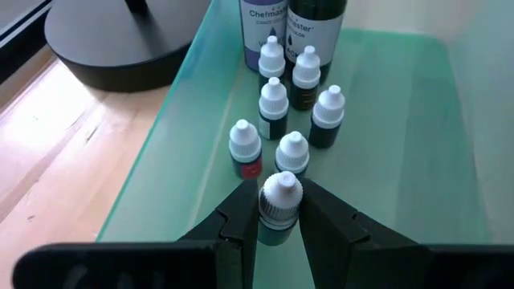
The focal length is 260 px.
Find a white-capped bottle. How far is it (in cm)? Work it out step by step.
Position in the image: (302, 93)
Endpoints: (292, 76), (319, 79)
Span in pixels = √((319 − 292)² + (79 − 76)²) = 27 px
Physical span ≈ 1.7 cm
Depth = focal length × physical span ÷ span in pixels = 260 × 1.7 ÷ 27 = 16.4 cm
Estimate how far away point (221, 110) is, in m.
0.19
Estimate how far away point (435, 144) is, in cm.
17.4
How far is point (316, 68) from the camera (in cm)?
16.1
